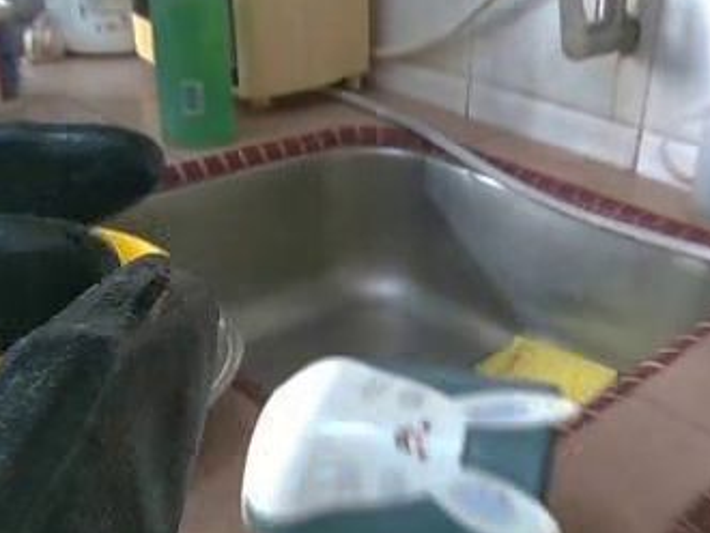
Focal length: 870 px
1. Looking at this photo, would you say pixel (584, 278) is nearer to the camera than pixel (407, 529)? (Y/N)
N
2. how far away is pixel (218, 76) from the camera in this shot
A rough figure will do.
72 centimetres
3. From the camera's point of view, which is nearer: pixel (44, 488) or pixel (590, 508)?
Pixel (44, 488)
4. How much distance separates the camera from pixel (196, 170)? A rough figure will do.
71 centimetres
5. Judging from the image, how far is pixel (584, 278) from pixel (590, 508)? A rough figure will do.
33 centimetres
6. Now find how far pixel (196, 170) is from pixel (407, 529). A rough figure will do.
49 centimetres
7. Depth of pixel (336, 76) from the viewer? A rough figure will do.
85 centimetres
